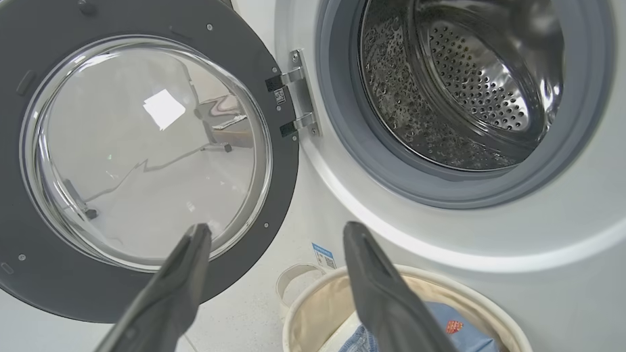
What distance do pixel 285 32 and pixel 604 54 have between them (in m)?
0.373

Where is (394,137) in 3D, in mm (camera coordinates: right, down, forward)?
(128, -61, 555)

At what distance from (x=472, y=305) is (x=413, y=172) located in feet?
0.624

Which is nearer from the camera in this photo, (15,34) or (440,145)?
(15,34)

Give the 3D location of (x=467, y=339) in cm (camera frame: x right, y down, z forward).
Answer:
(16.9, 18.0, 37.7)

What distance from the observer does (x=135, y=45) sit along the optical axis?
0.370 meters

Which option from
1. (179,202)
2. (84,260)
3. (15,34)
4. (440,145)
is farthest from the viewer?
(440,145)

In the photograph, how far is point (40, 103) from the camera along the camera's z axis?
1.067 feet

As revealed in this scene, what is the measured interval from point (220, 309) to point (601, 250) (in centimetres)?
76.7

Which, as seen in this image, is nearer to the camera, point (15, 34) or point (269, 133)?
point (15, 34)

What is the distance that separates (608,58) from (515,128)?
15.88 inches

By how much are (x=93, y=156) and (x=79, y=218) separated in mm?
77

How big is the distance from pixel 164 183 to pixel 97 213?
0.090m

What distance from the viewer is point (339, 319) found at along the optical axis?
1.796 feet

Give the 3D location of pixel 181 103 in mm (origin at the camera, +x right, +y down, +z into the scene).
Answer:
(-174, -96, 423)

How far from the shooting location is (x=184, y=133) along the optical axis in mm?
438

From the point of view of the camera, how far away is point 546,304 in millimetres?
387

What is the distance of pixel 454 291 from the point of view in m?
0.470

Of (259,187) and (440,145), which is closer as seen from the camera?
(259,187)

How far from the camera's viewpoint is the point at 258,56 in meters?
0.474

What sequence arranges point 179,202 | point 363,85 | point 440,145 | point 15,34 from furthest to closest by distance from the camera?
1. point 440,145
2. point 363,85
3. point 179,202
4. point 15,34

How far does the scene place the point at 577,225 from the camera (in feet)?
1.125

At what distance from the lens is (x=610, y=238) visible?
316 mm
